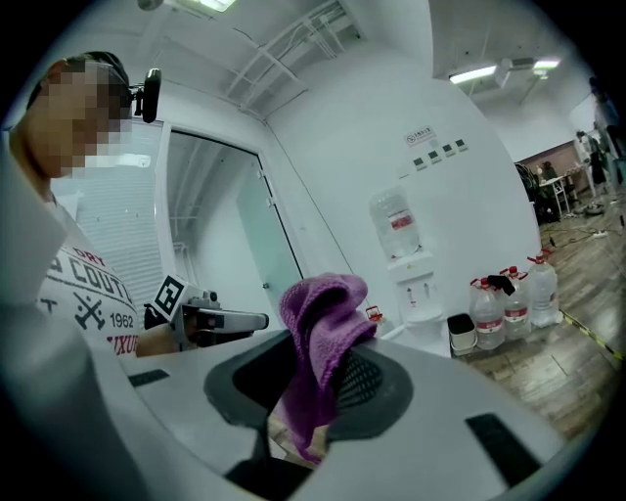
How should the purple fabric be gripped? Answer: Pinch a fold firmly between the jaws.
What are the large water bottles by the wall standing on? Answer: They are standing on a wood-look floor.
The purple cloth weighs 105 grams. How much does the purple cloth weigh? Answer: The purple cloth weighs 105 grams.
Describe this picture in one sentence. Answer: A gripper holds a crumpled purple cloth in a white-walled room, with a person on the left and a water dispenser and large water bottles in the background.
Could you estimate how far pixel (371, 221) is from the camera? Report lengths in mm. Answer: 1118 mm
